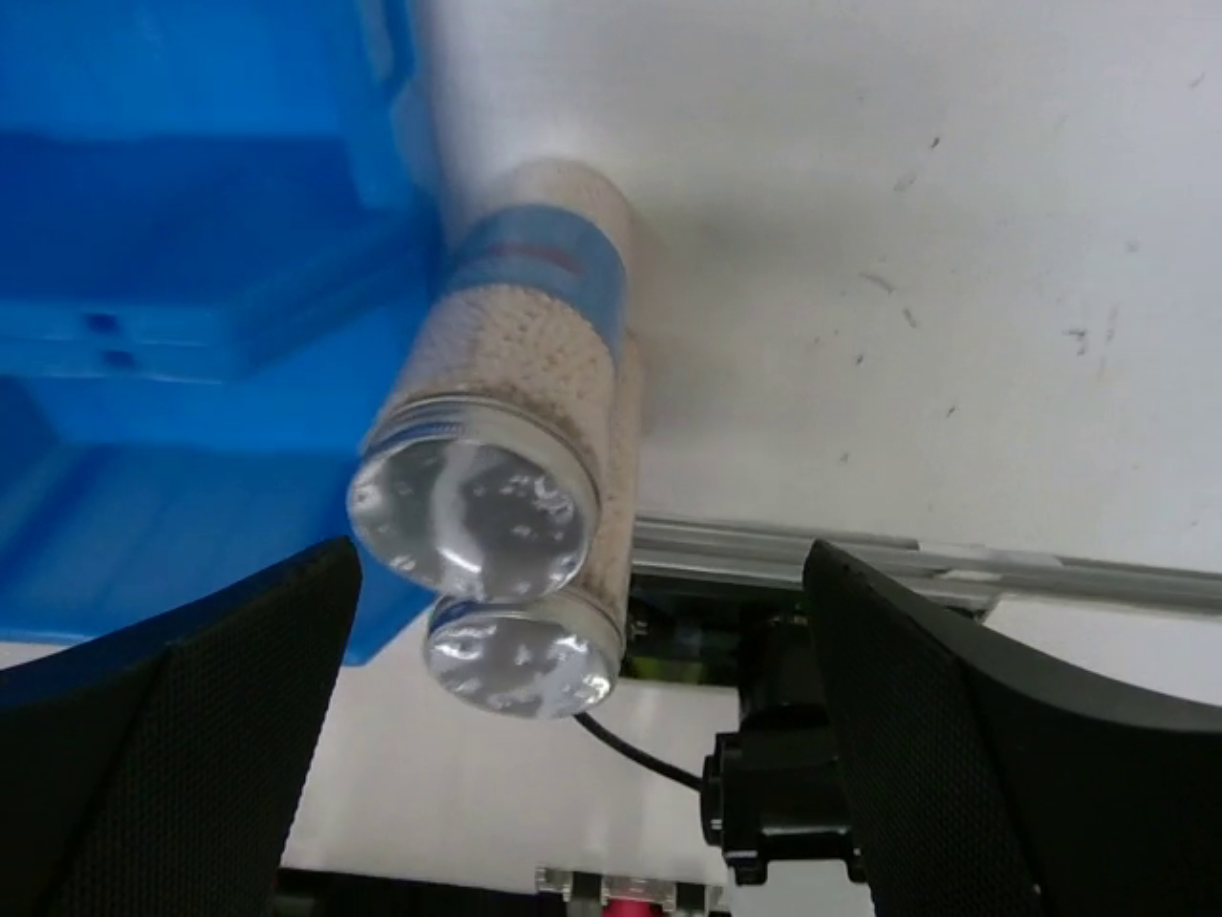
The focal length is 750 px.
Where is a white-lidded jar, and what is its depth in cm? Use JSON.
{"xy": [478, 486], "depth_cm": 16.6}
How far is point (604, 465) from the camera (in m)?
0.181
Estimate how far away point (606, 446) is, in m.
0.186
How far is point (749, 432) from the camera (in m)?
0.344
